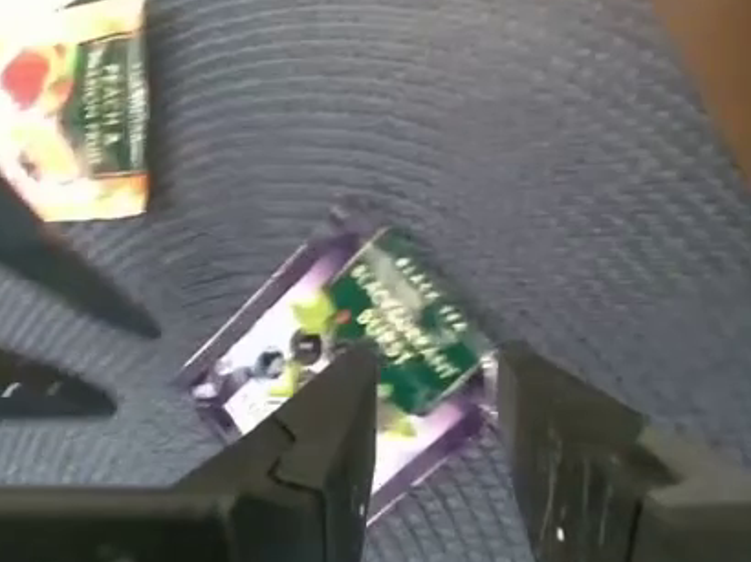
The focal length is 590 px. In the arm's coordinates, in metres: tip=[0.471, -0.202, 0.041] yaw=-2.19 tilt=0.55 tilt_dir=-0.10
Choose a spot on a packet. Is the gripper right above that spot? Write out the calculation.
Packet: at (354, 290)
Spot straight below the gripper: (466, 379)
Offset right in the image ~ -0.028 m
Offset up in the image ~ 0.023 m
Image right, in the arm's axes = (cos(yaw), sin(yaw)) = (cos(-2.19), sin(-2.19)) = (-0.580, -0.814)
Image up, in the arm's axes = (-sin(yaw), cos(yaw)) = (0.814, -0.580)
Move = offset right * image right + offset up * image up = -0.028 * (-0.580, -0.814) + 0.023 * (0.814, -0.580) = (0.035, 0.009) m
Goal = tip + move = (0.471, -0.202) + (0.035, 0.009) = (0.506, -0.193) m
Length of the move = sqrt(0.035**2 + 0.009**2) = 0.036 m
Lined up (within 0.02 m)? 0.036 >= 0.02, so no
